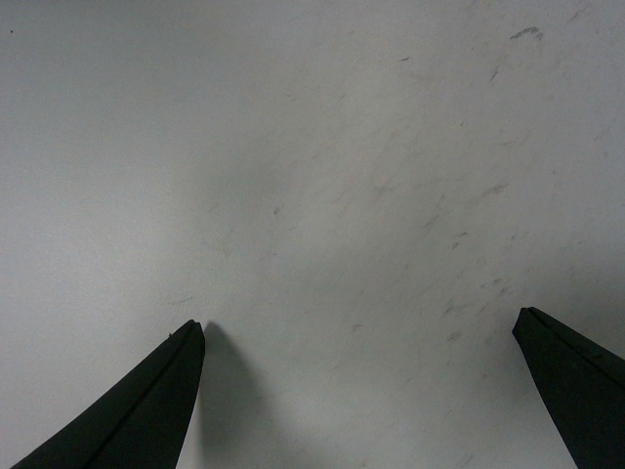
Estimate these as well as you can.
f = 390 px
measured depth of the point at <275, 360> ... 4.1 in
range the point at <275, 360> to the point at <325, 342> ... 0.6 in
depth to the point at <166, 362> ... 3.2 in
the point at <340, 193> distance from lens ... 4.3 in
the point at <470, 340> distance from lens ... 4.1 in
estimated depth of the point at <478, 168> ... 4.3 in
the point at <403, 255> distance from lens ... 4.2 in
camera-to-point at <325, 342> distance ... 4.1 in
